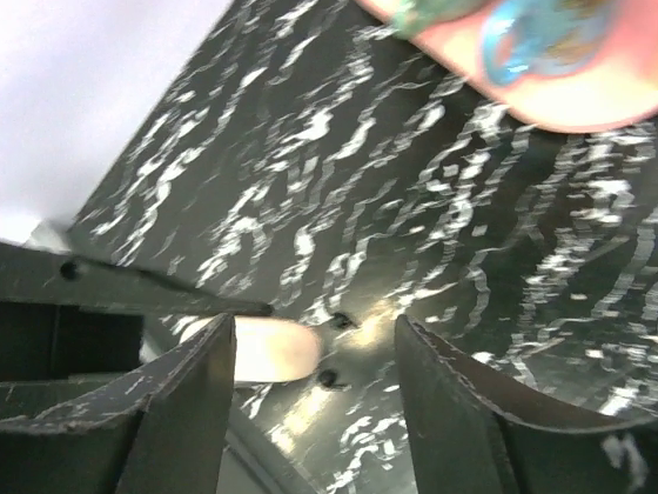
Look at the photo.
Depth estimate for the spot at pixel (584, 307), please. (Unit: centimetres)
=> 39.5
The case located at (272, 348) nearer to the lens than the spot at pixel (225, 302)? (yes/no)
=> yes
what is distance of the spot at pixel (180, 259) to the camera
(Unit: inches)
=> 22.0
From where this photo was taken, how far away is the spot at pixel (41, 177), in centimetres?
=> 62.4
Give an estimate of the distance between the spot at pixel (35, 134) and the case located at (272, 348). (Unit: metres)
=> 0.584
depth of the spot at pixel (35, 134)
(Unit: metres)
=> 0.588
